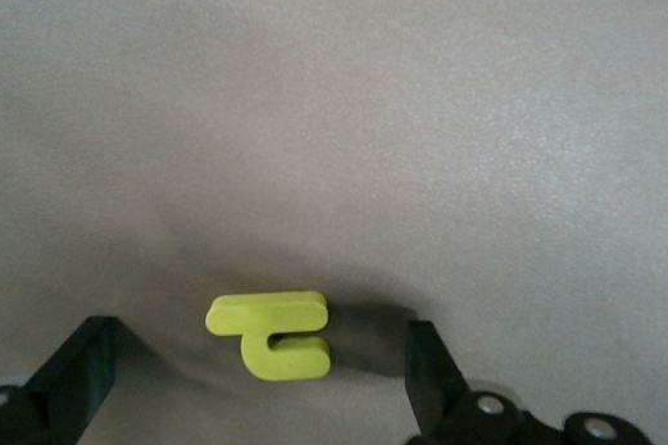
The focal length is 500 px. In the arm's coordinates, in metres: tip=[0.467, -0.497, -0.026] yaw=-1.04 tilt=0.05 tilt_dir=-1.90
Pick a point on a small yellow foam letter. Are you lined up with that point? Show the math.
Small yellow foam letter: pixel (260, 317)
Where the gripper would land: (261, 344)
Offset right in the picture ≈ 0.001 m
Offset up in the picture ≈ 0.021 m
Picture right, in the arm's axes = (cos(yaw), sin(yaw)) = (cos(-1.04), sin(-1.04)) = (0.506, -0.862)
Picture up, in the arm's axes = (-sin(yaw), cos(yaw)) = (0.862, 0.506)
Move = offset right * picture right + offset up * picture up = 0.001 * (0.506, -0.862) + 0.021 * (0.862, 0.506) = (0.019, 0.010) m
New position = tip + move = (0.467, -0.497) + (0.019, 0.010) = (0.486, -0.487) m
Length of the move = sqrt(0.019^2 + 0.010^2) = 0.021 m
Lined up (within 0.02 m)? 0.021 >= 0.02, so no
